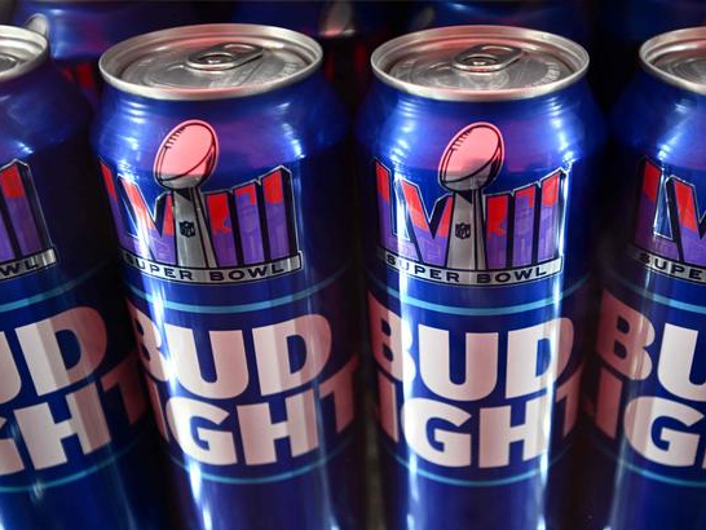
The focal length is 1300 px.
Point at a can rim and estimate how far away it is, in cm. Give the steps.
Location: (179, 34)
Edges: (98, 67), (321, 54)
Size in pixels = √((321 − 98)² + (67 − 54)²) = 223 px
Physical size ≈ 6.3 cm
Depth = focal length × physical size / size in pixels = 1300 × 6.3 / 223 = 36.7 cm
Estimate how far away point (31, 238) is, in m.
0.356
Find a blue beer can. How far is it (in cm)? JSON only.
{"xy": [239, 299], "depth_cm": 35.8}
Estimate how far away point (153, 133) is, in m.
0.343
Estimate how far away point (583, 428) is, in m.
0.418
